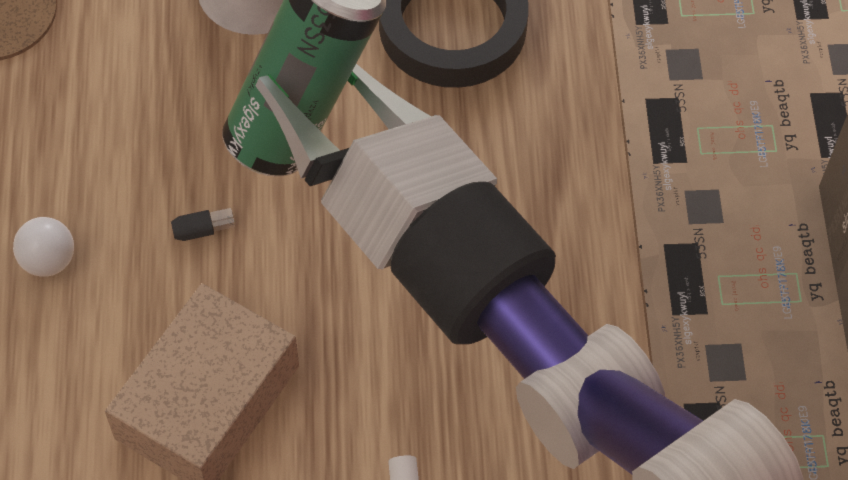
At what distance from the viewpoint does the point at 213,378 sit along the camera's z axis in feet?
3.755

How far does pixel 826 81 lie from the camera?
2127mm

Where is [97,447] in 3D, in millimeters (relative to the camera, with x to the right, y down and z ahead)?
(-209, 133, 1172)

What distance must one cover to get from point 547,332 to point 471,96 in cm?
37.3

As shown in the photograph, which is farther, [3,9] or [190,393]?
[3,9]

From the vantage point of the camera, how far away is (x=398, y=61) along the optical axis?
130.9cm

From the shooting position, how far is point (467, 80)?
130.1 centimetres

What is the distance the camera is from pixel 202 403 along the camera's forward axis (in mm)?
1136

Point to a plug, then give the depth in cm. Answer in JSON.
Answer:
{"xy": [201, 224], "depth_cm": 123.6}

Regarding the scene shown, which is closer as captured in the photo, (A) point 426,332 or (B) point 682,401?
(A) point 426,332

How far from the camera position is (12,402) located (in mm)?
1186

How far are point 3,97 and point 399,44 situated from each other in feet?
0.932

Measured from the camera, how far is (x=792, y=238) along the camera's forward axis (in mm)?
2026

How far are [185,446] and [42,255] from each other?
0.573ft

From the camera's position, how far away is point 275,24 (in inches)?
40.61

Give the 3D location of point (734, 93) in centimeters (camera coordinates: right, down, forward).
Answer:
(36.0, -17.0, 211.8)

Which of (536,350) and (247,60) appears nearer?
(536,350)

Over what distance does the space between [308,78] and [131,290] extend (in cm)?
26.7
